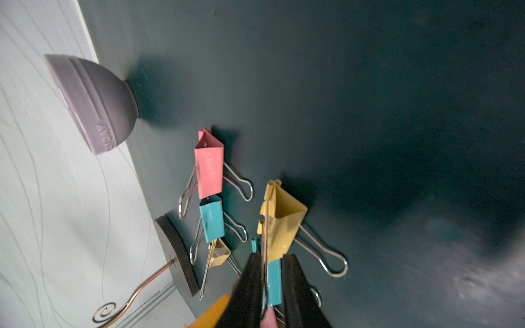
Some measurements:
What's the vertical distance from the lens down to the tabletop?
80 millimetres
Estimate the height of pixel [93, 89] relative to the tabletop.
44 millimetres
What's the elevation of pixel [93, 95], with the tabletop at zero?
47 millimetres
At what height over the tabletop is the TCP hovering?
35 millimetres
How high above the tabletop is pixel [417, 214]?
0 millimetres
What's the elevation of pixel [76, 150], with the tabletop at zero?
81 millimetres
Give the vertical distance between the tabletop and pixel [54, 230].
179 millimetres
